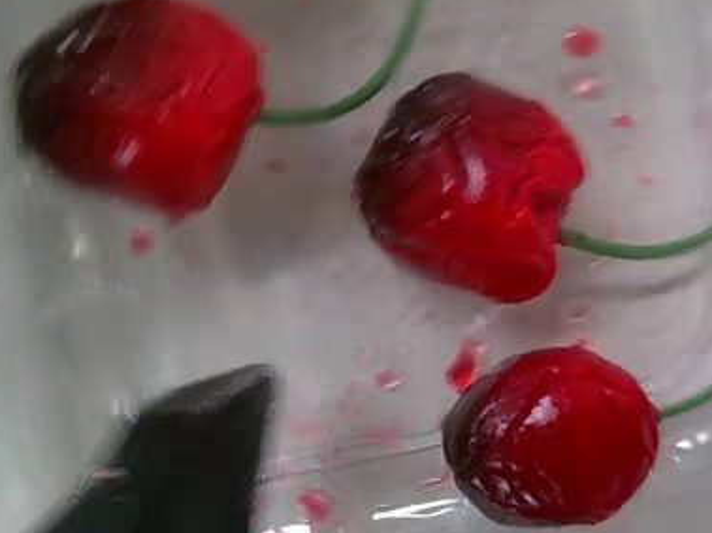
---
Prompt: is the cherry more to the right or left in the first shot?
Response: right

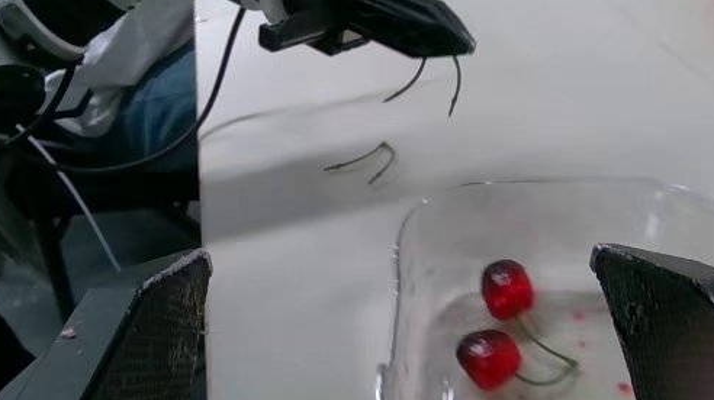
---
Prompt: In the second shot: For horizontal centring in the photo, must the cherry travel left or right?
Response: left

